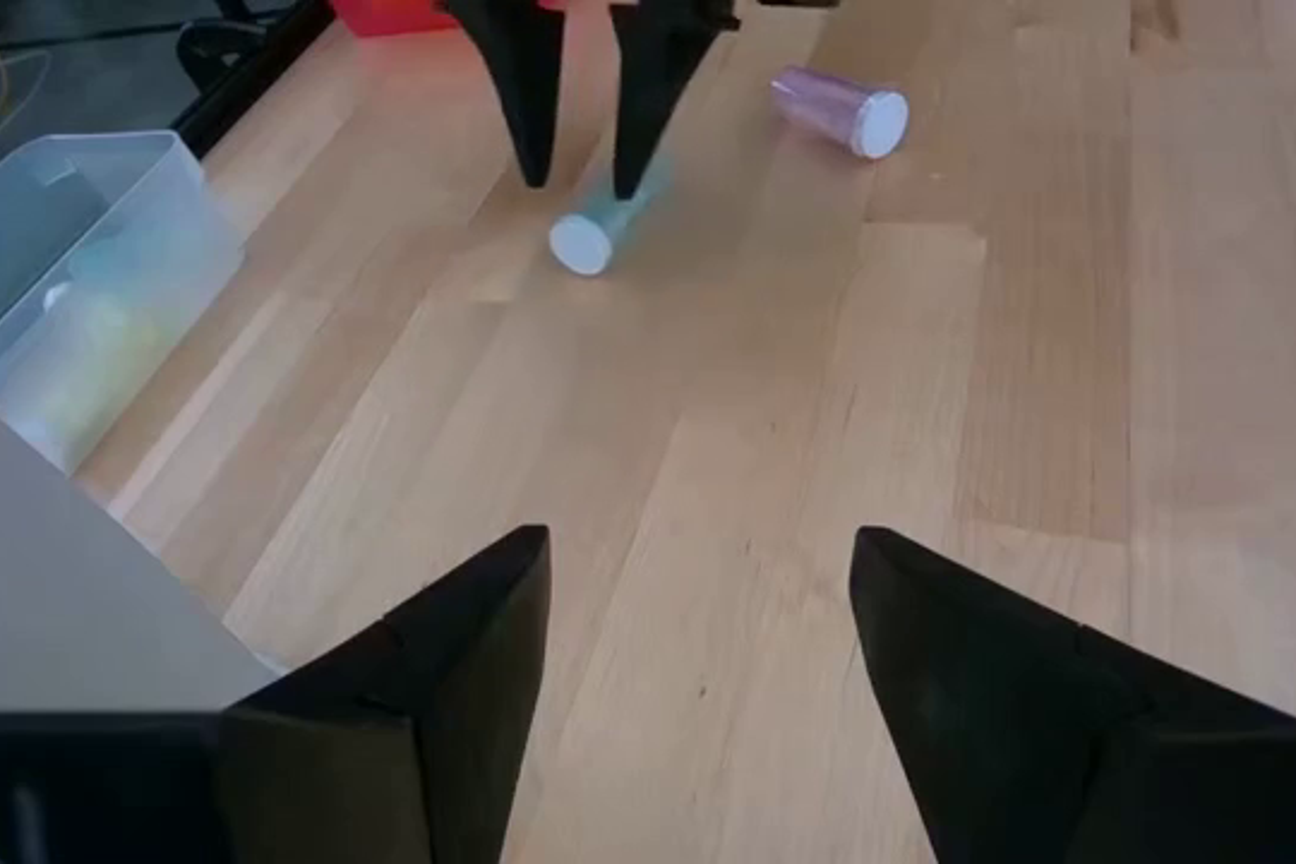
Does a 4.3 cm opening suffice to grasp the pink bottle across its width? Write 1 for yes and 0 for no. 1
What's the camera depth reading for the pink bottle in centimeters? About 33.4 cm.
